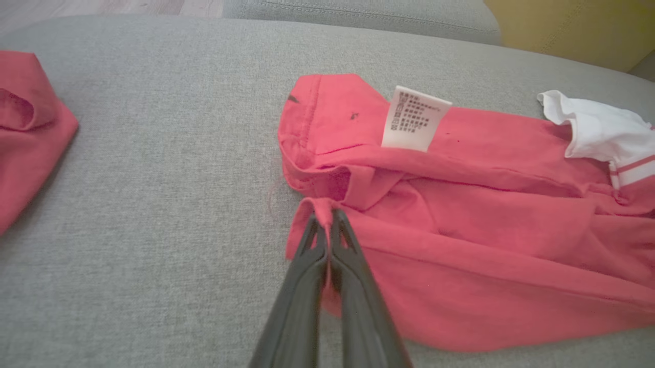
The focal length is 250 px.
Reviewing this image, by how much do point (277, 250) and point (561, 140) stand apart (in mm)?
234

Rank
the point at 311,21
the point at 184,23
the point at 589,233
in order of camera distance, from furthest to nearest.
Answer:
the point at 311,21 > the point at 184,23 > the point at 589,233

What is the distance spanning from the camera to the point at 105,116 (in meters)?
0.163

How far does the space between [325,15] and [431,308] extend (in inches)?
18.31

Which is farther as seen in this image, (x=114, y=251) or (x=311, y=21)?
(x=311, y=21)

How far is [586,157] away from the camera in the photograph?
0.182 m

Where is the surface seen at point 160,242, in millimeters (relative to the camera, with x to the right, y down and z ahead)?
(-84, 24, 124)

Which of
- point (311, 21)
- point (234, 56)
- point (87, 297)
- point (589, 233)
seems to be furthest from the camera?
point (311, 21)

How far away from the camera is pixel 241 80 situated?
0.650 ft

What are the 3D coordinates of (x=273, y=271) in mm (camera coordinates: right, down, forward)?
(-27, 38, 125)

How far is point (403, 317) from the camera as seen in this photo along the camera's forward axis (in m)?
0.114

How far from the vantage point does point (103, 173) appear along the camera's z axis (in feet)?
0.459

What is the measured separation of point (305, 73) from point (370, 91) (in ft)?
0.241

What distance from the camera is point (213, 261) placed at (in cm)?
12.3

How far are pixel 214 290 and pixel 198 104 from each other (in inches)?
5.18

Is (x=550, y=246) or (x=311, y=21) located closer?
(x=550, y=246)

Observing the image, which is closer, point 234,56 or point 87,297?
point 87,297

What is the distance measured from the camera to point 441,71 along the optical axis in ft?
0.815

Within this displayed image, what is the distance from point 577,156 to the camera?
18.1 centimetres

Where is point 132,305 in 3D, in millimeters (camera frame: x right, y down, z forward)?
(-88, 50, 109)

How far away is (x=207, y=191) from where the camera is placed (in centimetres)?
14.1

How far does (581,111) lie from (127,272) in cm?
32.2

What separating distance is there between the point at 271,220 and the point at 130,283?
0.072m
